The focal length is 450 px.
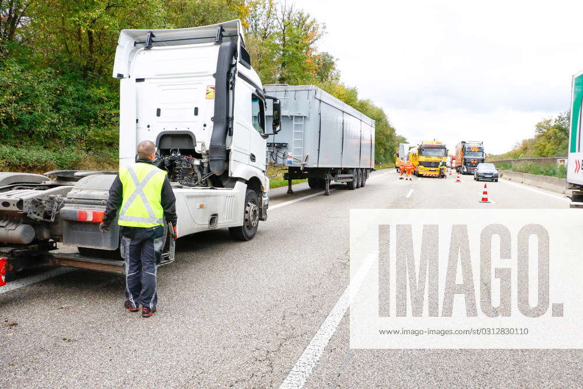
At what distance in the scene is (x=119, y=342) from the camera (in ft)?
11.8

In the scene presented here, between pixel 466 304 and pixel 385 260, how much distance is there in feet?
6.01

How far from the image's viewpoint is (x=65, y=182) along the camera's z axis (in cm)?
583

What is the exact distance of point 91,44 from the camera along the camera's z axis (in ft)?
58.5

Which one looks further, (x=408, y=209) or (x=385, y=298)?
(x=408, y=209)

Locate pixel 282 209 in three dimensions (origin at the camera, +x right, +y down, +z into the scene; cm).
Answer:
(-24, 41, 1208)

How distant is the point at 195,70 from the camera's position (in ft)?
23.0

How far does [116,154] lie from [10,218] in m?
13.3

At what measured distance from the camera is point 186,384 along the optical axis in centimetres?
296

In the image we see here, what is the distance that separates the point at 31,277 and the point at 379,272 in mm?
4178

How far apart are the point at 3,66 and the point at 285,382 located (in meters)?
15.6

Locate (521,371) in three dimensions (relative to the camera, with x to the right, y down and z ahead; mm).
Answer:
(1638, 1258, 3191)

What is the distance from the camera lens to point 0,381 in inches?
116

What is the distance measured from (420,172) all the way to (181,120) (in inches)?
1149

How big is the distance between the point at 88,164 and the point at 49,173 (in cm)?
973

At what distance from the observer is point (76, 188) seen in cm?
482

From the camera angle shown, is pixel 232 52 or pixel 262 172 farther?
pixel 262 172

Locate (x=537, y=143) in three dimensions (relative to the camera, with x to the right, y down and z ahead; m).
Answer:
(38.00, -7.92, 69.12)

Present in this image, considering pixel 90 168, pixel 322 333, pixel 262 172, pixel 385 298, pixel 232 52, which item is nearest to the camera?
pixel 322 333

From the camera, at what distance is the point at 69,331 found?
3.78 metres

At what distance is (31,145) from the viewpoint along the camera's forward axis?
47.4ft

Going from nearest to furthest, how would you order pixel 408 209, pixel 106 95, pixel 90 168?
pixel 408 209 → pixel 90 168 → pixel 106 95

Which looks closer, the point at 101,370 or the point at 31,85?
the point at 101,370
